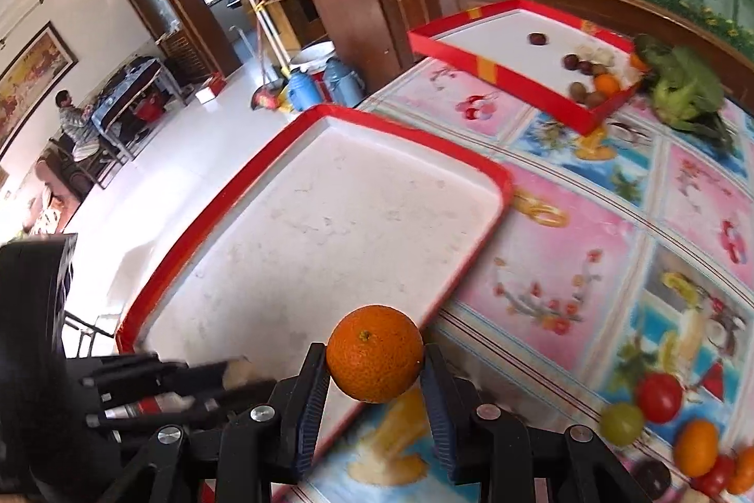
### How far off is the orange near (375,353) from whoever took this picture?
0.102m

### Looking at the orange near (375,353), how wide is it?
0.033m

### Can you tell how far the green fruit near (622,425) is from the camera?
0.115m

